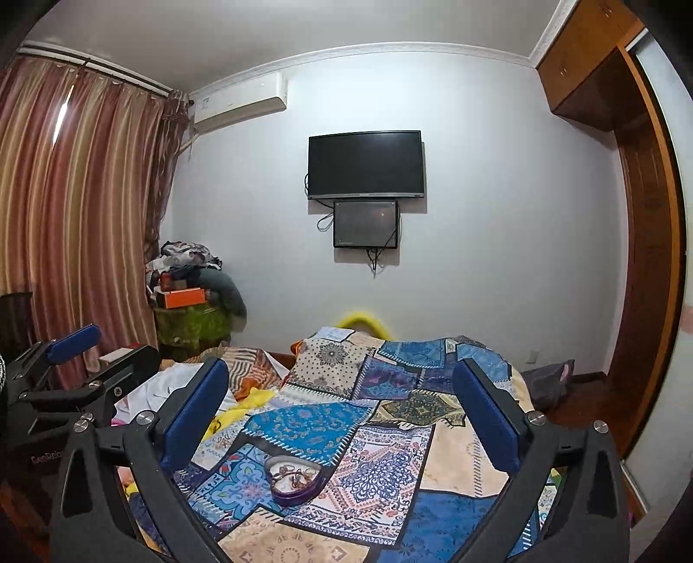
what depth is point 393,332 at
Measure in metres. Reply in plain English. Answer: It's roughly 1.70 meters from the lens.
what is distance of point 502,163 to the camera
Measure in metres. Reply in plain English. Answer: It's roughly 1.35 meters from the lens.
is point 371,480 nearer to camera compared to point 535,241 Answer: Yes
